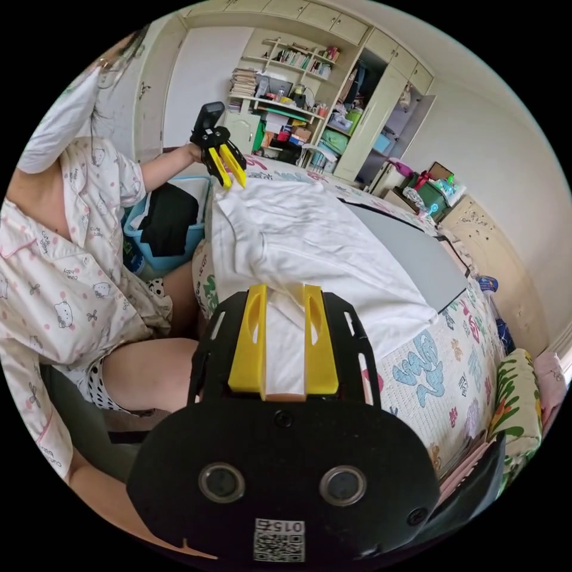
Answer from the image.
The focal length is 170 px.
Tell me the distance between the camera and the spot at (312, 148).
80.8 inches
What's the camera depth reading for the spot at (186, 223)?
29.4 inches
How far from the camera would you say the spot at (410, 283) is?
17.0 inches
